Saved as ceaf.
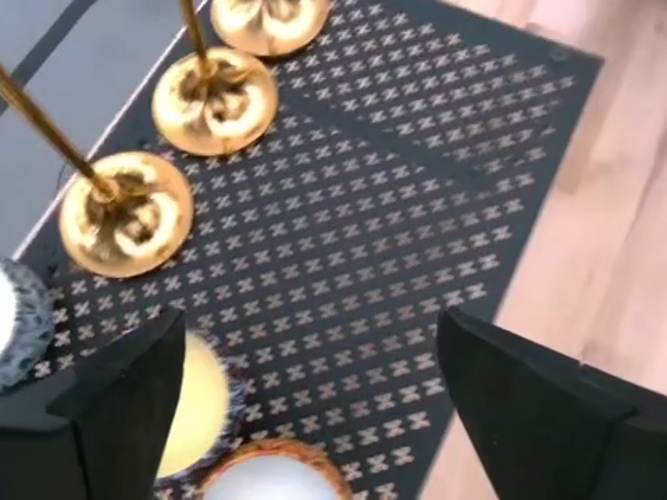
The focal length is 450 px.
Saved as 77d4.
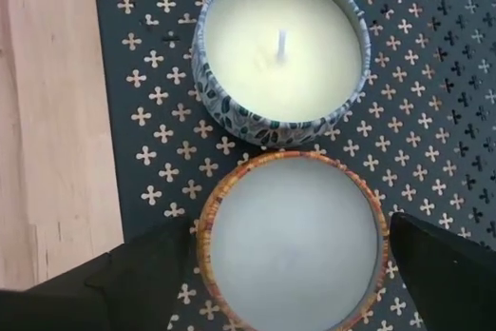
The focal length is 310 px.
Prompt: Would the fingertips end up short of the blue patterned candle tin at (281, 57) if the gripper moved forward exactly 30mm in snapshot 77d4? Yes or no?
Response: no

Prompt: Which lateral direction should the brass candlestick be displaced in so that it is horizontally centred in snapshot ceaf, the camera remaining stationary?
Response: right

